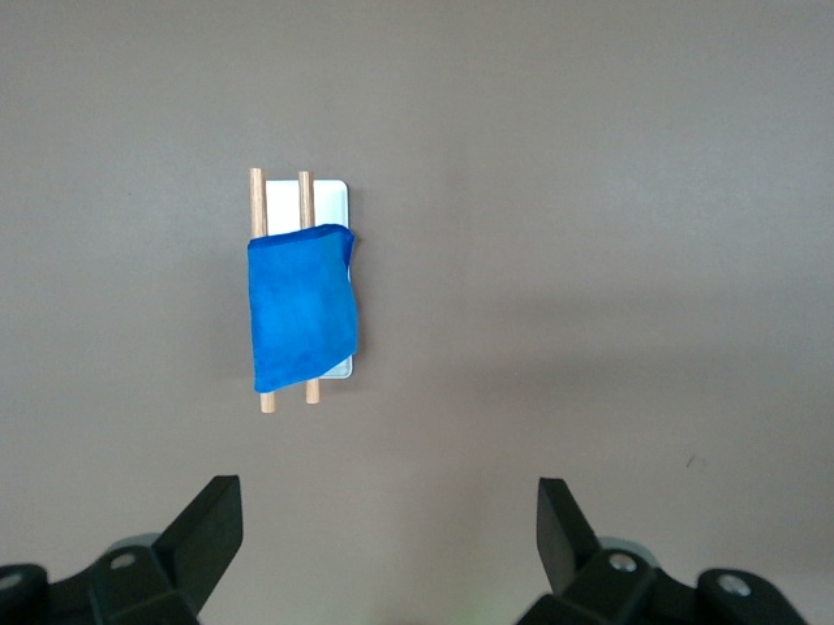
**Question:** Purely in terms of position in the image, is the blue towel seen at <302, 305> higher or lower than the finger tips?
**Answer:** higher

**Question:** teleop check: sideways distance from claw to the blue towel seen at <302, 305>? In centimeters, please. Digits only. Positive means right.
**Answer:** -10.9

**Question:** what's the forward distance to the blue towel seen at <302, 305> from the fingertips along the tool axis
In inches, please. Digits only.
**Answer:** 13.7

